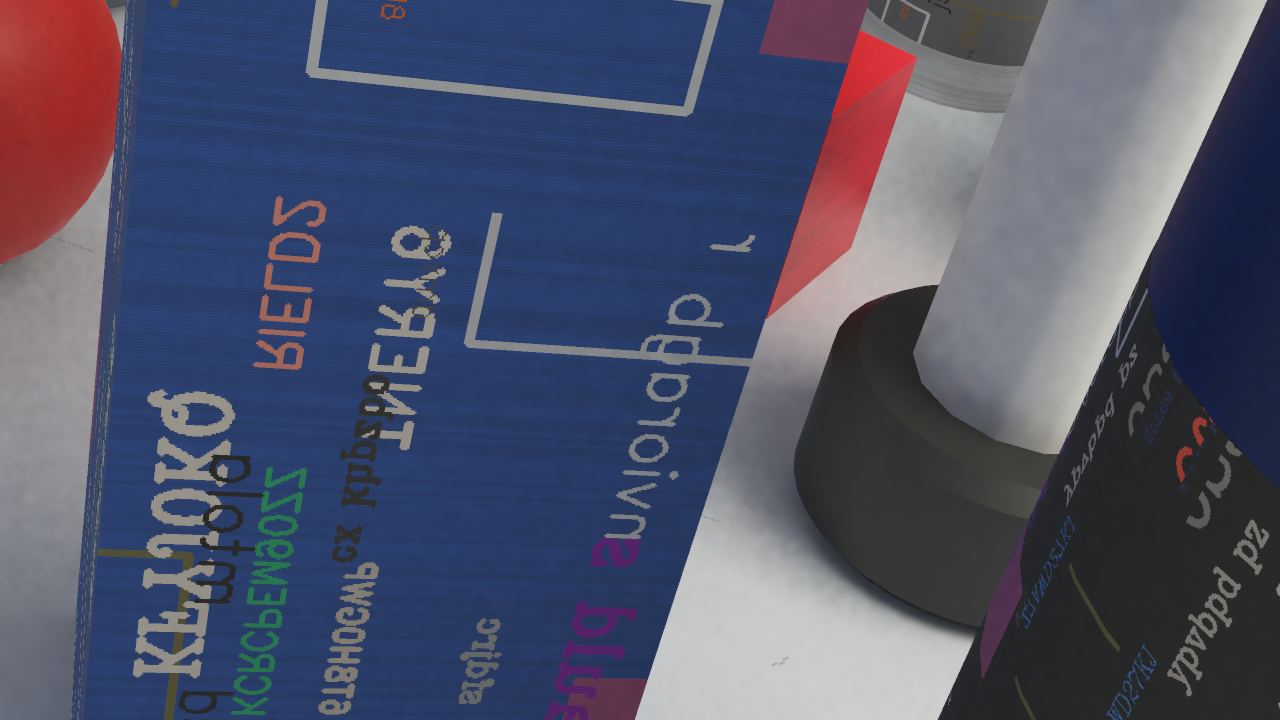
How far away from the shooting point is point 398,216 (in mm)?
197

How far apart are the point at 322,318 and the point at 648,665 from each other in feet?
0.23

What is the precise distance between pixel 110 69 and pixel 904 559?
0.17 metres

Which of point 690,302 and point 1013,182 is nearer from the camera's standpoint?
point 690,302

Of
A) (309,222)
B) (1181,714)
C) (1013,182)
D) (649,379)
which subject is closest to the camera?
(1181,714)

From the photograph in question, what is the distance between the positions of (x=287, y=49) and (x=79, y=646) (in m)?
0.13

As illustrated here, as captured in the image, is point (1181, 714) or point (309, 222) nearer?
point (1181, 714)

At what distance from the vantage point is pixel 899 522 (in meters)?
0.36

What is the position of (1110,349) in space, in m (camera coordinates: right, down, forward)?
(0.045, -0.001, 0.188)

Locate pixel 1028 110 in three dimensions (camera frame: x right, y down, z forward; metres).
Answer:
(0.066, -0.042, 0.332)

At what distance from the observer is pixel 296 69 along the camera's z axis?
0.606 ft

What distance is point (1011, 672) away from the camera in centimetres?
19.4

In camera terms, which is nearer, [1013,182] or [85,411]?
[1013,182]

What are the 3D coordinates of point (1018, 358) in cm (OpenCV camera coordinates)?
(6.7, 0.0, 34.7)

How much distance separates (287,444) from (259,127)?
4.0 centimetres

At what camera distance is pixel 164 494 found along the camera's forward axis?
21.3 centimetres

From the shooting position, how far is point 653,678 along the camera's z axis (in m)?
0.34

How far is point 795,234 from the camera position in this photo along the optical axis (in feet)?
1.39

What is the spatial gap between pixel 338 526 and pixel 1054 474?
0.262 feet

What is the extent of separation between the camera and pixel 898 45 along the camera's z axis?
1.767 feet

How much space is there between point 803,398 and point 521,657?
18.4 centimetres

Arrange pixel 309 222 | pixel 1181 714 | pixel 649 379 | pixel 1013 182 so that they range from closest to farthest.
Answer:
pixel 1181 714 → pixel 309 222 → pixel 649 379 → pixel 1013 182

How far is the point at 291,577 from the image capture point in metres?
0.23
